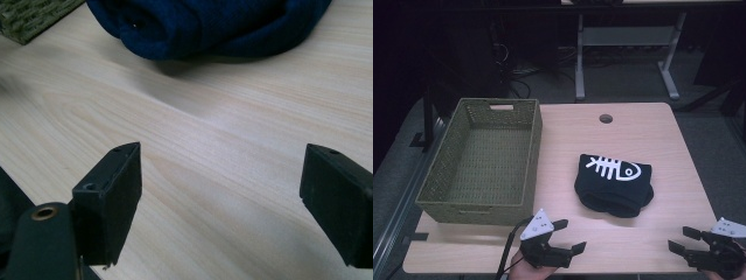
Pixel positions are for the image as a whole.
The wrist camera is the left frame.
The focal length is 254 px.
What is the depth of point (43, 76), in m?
0.273
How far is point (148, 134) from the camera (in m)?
0.177
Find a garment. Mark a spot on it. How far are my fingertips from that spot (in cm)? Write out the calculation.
Where the fingertips would meet: pixel (216, 154), depth ≈ 11.2 cm
Garment: pixel (212, 27), depth ≈ 16.9 cm
Forward = object depth − fingertip depth = 16.9 − 11.2 = 5.7 cm
Right of the fingertips ≈ 0.2 cm
Down from the fingertips ≈ -8.2 cm
Distance = √(forward² + right² + down²) = √(5.7² + 0.2² + (-8.2)²) = 10.0 cm
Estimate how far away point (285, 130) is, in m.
0.149
